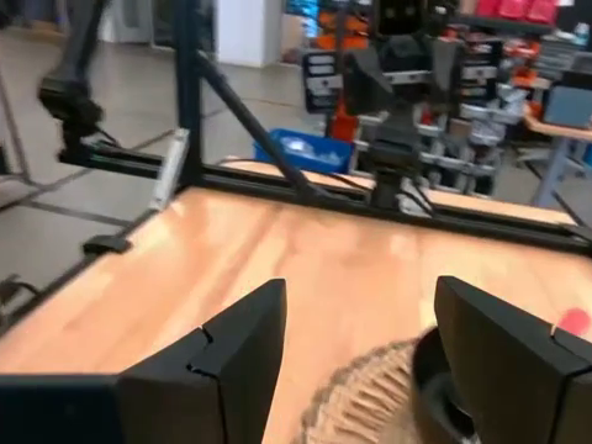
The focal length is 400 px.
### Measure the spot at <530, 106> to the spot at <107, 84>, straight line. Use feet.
The distance is about 13.0 feet.

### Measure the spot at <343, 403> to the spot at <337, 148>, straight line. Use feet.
The distance is about 7.1 feet.

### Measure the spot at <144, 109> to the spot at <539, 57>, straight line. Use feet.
The distance is about 10.6 feet.

